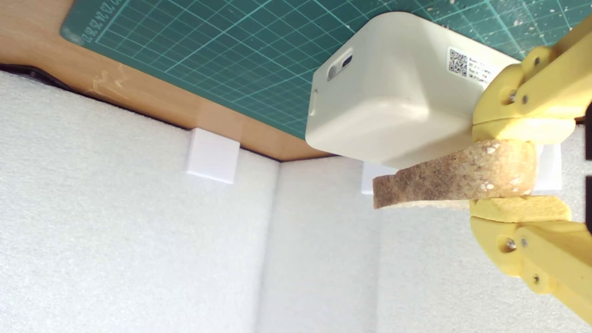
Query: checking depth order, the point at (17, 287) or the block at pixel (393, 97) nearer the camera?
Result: the block at pixel (393, 97)
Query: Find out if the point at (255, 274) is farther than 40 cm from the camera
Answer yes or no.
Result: yes
